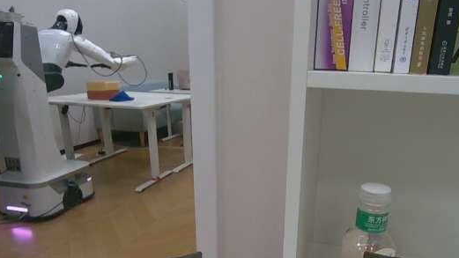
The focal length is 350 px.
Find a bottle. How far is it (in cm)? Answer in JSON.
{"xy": [368, 236], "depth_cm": 45.1}
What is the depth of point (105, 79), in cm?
369.6
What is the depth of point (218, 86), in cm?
68.1
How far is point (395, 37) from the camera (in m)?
0.405
